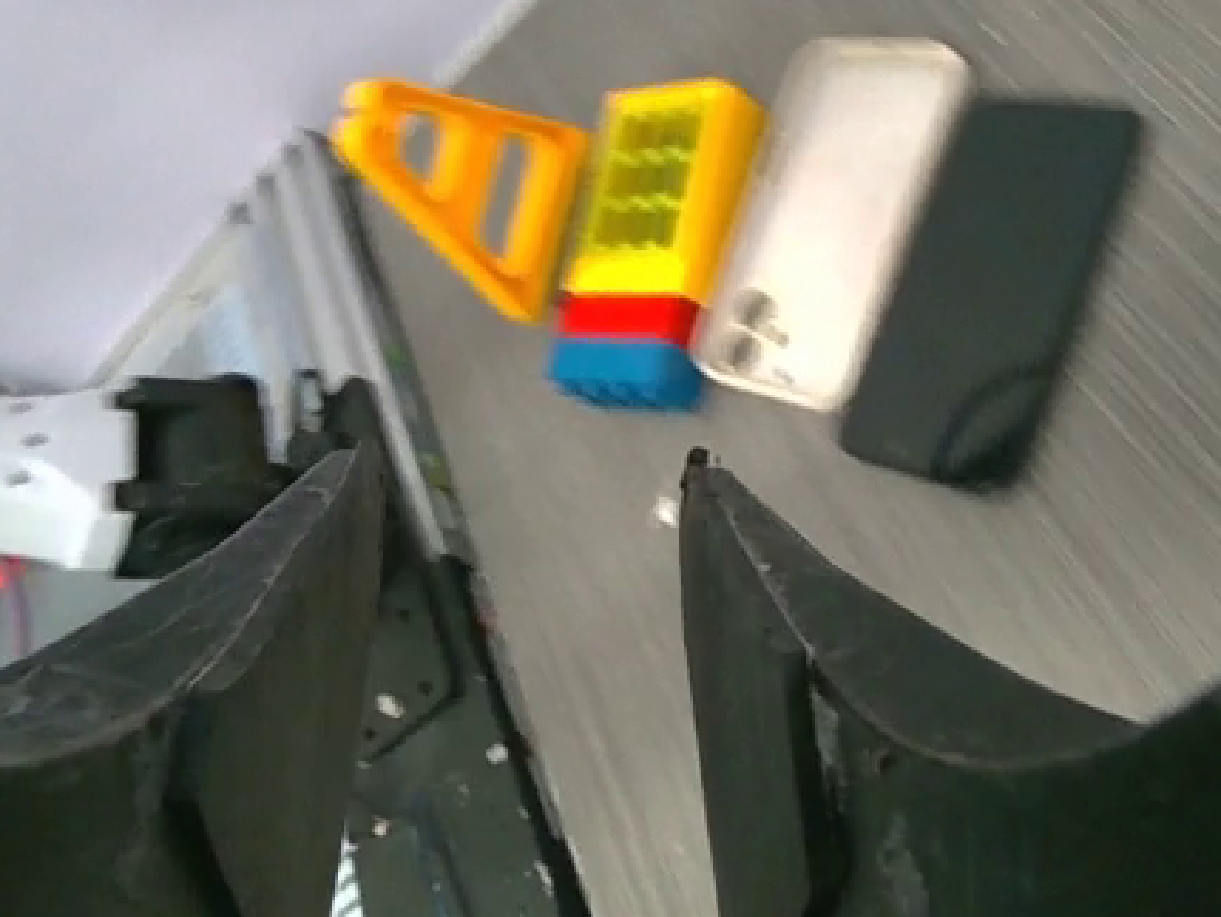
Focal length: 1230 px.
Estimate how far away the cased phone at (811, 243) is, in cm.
50.8
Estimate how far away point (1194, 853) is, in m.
0.035
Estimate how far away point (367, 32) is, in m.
0.775
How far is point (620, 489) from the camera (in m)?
0.529
